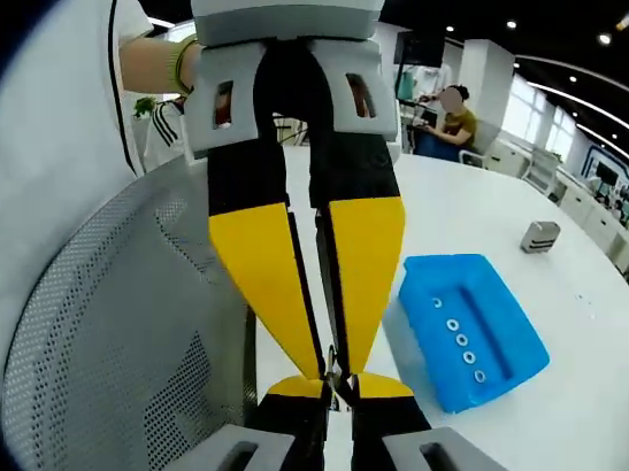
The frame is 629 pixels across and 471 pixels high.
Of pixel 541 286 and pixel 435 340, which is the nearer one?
pixel 435 340

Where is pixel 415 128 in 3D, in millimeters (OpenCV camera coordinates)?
(883, -991, 1904)

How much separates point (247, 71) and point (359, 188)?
5.9 cm

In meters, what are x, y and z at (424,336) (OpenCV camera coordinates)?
(0.104, 0.096, 0.200)

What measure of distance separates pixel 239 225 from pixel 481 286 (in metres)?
0.294

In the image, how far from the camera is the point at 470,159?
169.0 centimetres

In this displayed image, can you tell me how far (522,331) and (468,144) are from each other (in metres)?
2.043

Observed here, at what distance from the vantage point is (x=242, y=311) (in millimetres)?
258

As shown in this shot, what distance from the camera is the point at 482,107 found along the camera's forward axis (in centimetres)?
259.1

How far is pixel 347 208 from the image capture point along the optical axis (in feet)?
0.237

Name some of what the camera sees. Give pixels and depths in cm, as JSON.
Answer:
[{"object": "blue container", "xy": [508, 331], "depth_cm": 18.7}]

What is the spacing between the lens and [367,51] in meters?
0.076

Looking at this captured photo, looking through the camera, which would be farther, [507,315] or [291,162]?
[291,162]

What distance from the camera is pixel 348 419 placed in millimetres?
155

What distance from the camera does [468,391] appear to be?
125 mm

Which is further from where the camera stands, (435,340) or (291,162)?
(291,162)

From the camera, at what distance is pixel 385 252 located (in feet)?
0.233

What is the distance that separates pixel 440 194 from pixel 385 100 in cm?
52.3
